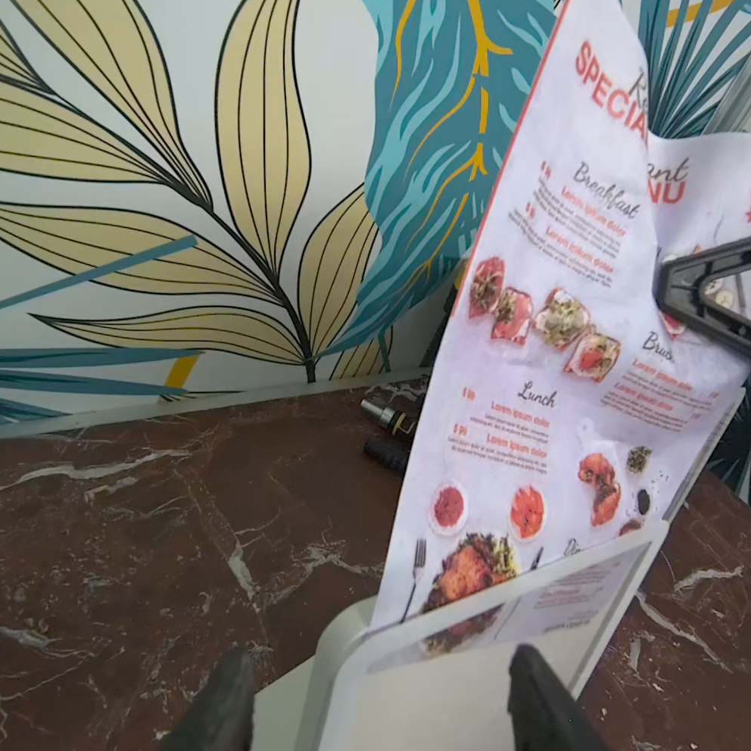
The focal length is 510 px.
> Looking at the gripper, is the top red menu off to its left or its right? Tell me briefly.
right
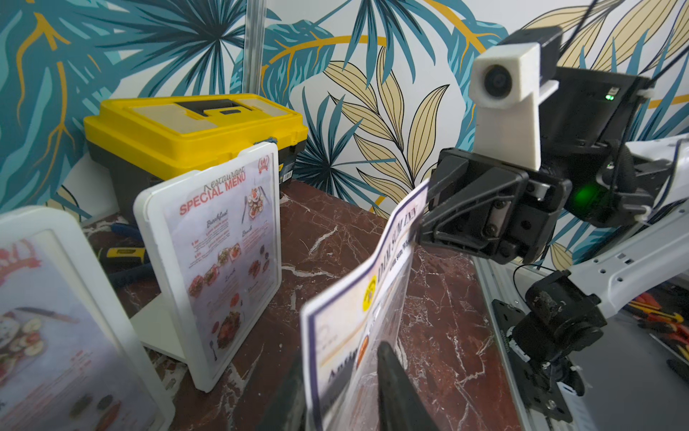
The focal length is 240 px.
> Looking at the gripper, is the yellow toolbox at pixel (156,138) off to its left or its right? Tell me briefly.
left
